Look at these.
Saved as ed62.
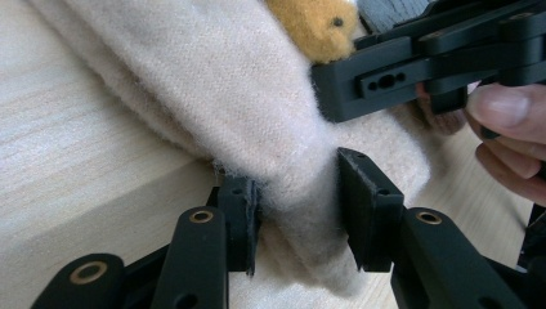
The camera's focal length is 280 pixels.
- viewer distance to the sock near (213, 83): 3.8 inches
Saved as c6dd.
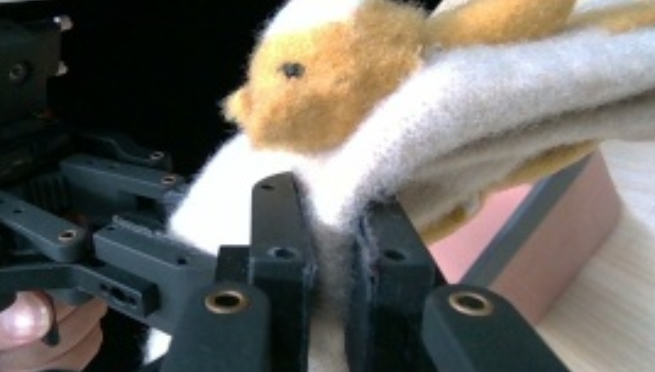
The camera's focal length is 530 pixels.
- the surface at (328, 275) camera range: 3.7 inches
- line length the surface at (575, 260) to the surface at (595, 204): 1.3 inches
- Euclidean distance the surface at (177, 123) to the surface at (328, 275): 37.9 inches
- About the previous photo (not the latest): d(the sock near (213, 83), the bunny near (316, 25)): 1.8 inches
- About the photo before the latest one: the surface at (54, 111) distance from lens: 3.4 inches
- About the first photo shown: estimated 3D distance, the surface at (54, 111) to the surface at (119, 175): 1.1 inches
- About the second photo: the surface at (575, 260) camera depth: 11.9 inches
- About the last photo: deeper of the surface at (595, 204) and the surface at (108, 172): The surface at (595, 204)
